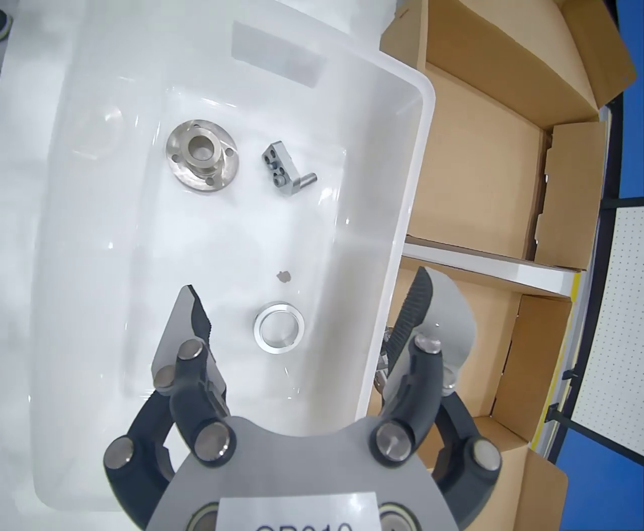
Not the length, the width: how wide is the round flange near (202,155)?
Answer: About 5.5 centimetres
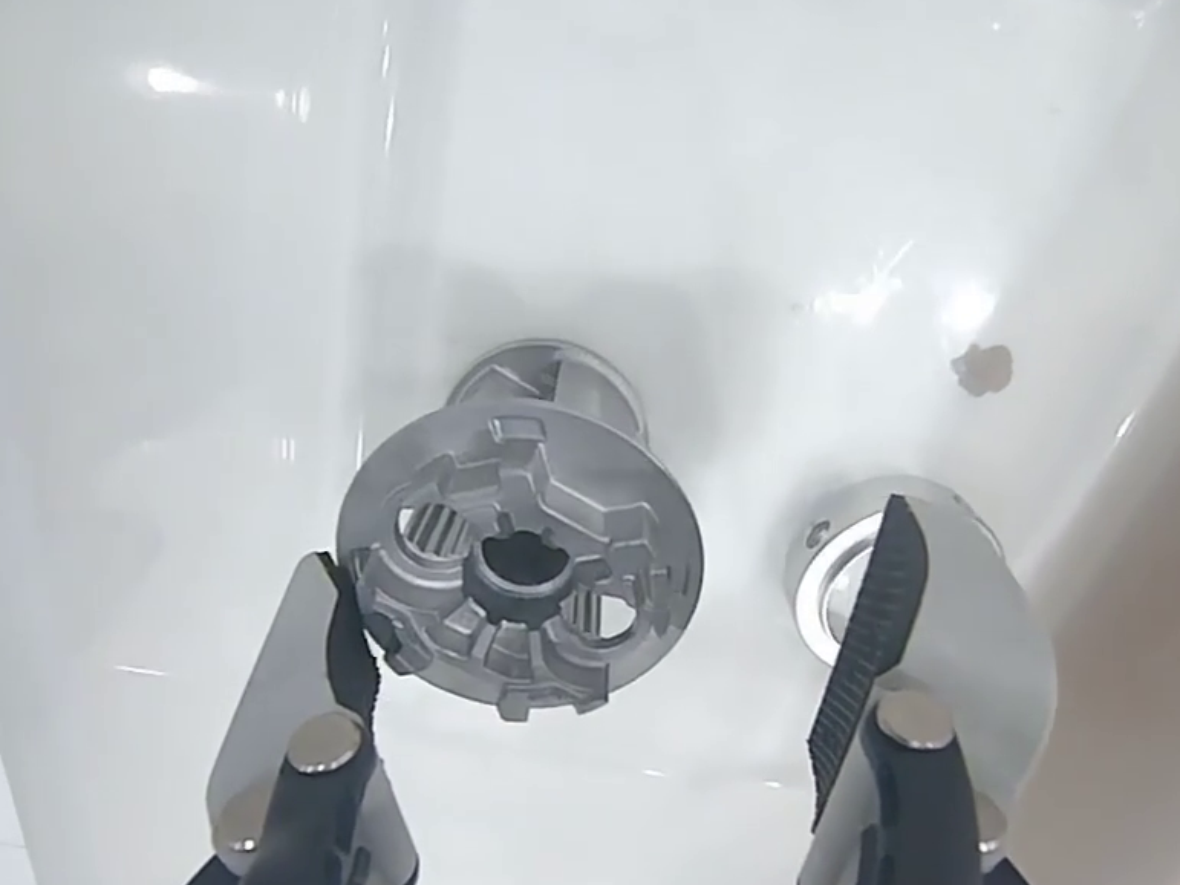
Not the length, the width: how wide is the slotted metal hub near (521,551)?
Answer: About 5.1 centimetres
